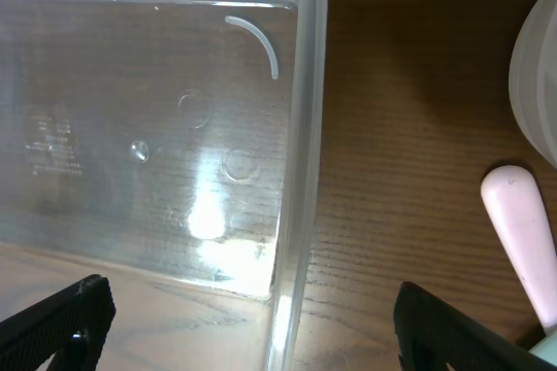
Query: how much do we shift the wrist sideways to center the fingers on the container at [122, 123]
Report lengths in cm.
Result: 7.4 to the left
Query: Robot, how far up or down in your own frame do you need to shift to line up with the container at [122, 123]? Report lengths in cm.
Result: 2.3 up
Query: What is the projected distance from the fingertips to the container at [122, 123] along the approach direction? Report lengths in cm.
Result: 11.8
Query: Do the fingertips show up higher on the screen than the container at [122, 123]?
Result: no
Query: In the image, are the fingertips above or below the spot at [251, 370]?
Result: above
